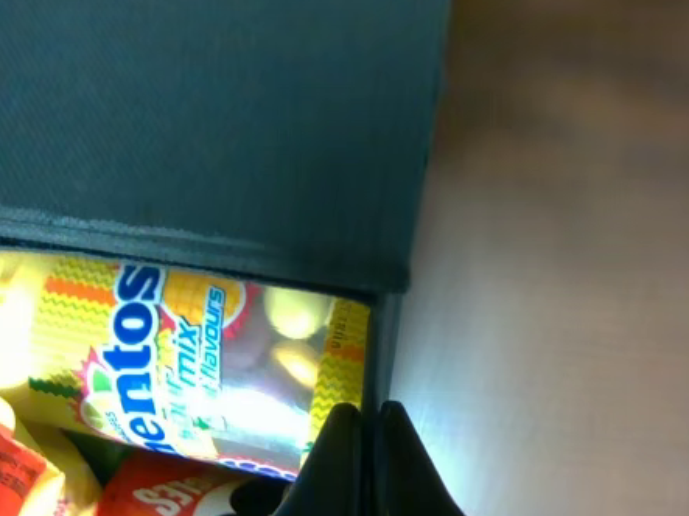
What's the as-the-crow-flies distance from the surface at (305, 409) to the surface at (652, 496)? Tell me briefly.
Straight-line distance, the surface at (305, 409) to the surface at (652, 496): 12.6 cm.
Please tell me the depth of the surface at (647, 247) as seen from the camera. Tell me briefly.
The camera sees the surface at (647, 247) at a depth of 14.4 cm.
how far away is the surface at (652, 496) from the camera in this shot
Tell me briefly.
The range from the camera to the surface at (652, 496) is 16.0 cm.
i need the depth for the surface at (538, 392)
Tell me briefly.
The estimated depth of the surface at (538, 392) from the camera is 15.8 cm.
